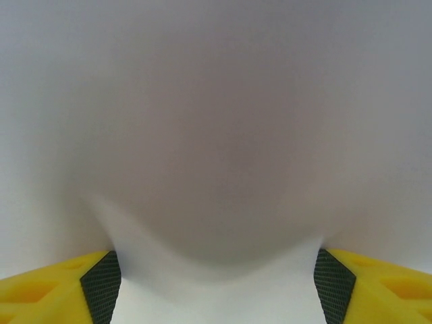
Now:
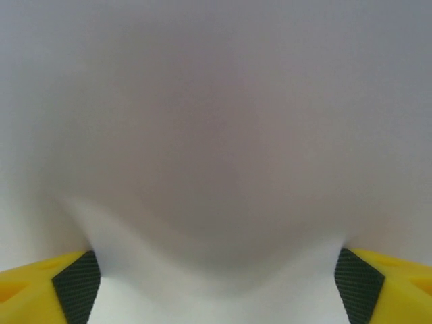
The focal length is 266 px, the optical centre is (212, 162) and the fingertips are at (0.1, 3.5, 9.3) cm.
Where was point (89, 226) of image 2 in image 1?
[112, 227]
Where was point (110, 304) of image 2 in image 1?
[129, 304]
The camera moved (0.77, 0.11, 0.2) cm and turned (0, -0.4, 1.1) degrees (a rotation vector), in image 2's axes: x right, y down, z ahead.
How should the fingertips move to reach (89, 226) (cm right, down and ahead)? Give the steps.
Same point in image 1: (112, 227)
Lens distortion: small
With the camera's turn undone = (112, 227) rotated by (0, 0.4, -1.1) degrees = (115, 229)
Parallax in x = 115 − 89 = 26 px
Pixels from centre = 115 − 212 = -97 px
Depth = (focal length × move right − pixels from centre × move ahead) / parallax = (266 × 0.77 − (-97) × 0.2) / 26 = (204.82 − (-19.4)) / 26 = 224.22 / 26 = 8.6 cm
Right of the camera = (x − centre x) × depth / focal length = (89 − 212) × 8.6 / 266 = -4.0 cm
Down from the camera = (y − centre y) × depth / focal length = (226 − 162) × 8.6 / 266 = 2.1 cm
From the fingertips = (right, down, depth) − fingertips = (-4.0, 2.1, 8.6) − (0.1, 3.5, 9.3) = (-4.1, -1.4, -0.7) cm
If I closed now, would that point be between the fingertips? maybe
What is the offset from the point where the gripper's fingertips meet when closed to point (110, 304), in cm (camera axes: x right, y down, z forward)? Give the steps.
Same point in image 1: (129, 304)
Lens distortion: small
With the camera's turn undone = (129, 304) rotated by (0, 0.4, -1.1) degrees = (134, 305)
Parallax in x = 134 − 110 = 24 px
Pixels from centre = 134 − 212 = -78 px
Depth = (focal length × move right − pixels from centre × move ahead) / parallax = (266 × 0.77 − (-78) × 0.2) / 24 = (204.82 − (-15.6)) / 24 = 220.42 / 24 = 9.2 cm
Right of the camera = (x − centre x) × depth / focal length = (110 − 212) × 9.2 / 266 = -3.5 cm
Down from the camera = (y − centre y) × depth / focal length = (304 − 162) × 9.2 / 266 = 4.9 cm
From the fingertips = (right, down, depth) − fingertips = (-3.5, 4.9, 9.2) − (0.1, 3.5, 9.3) = (-3.6, 1.4, -0.1) cm
If I closed now, would that point be between the fingertips? maybe
